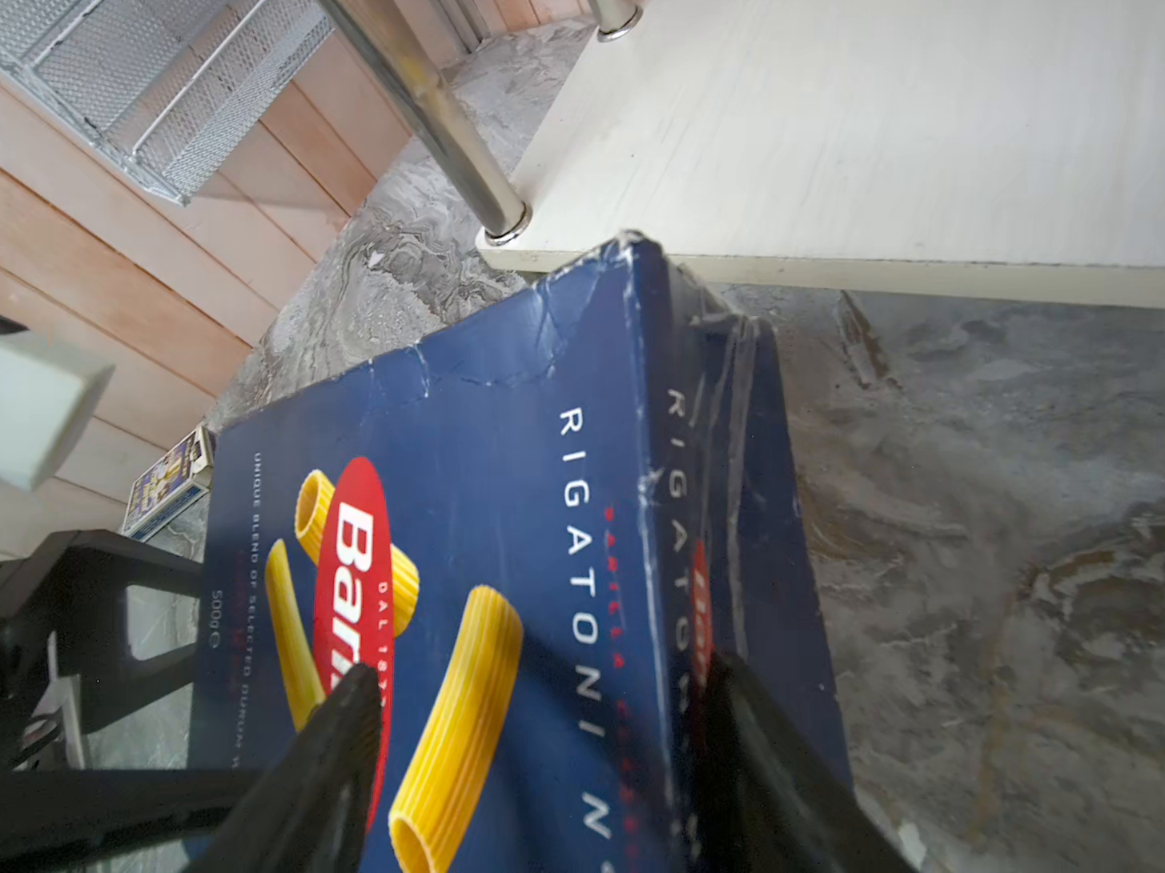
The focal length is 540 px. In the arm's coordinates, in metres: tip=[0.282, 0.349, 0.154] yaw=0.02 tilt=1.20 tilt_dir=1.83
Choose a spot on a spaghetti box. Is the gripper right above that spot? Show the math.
Spaghetti box: at (505, 518)
Spot straight below the gripper: (529, 691)
Error right in the picture ≈ 0.000 m
Error up in the picture ≈ 0.028 m
Picture right, in the arm's axes = (cos(yaw), sin(yaw)) = (cos(0.02), sin(0.02)) = (1.000, 0.020)
Picture up, in the arm's axes = (-sin(yaw), cos(yaw)) = (-0.020, 1.000)
Move = error right * picture right + error up * picture up = 0.000 * (1.000, 0.020) + 0.028 * (-0.020, 1.000) = (-0.001, 0.028) m
New position = tip + move = (0.282, 0.349) + (-0.001, 0.028) = (0.281, 0.377) m
Distance to move = sqrt((-0.001)^2 + 0.028^2) = 0.028 m
Lined up (within 0.02 m)? 0.028 >= 0.02, so no
